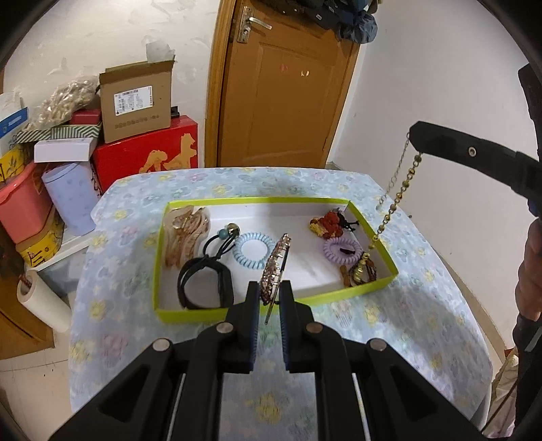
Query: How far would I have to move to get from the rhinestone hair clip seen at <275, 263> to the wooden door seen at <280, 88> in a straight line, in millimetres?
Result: Straight line: 1027 mm.
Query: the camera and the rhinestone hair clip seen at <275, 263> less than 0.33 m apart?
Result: yes
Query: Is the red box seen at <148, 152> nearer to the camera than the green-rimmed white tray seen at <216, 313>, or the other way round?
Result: That would be the green-rimmed white tray.
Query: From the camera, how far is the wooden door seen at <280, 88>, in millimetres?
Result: Close to 851 mm.
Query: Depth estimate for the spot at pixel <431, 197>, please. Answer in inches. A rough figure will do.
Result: 36 in or so.
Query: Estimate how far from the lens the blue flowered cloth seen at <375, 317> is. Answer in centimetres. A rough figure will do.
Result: It's about 21 cm away.
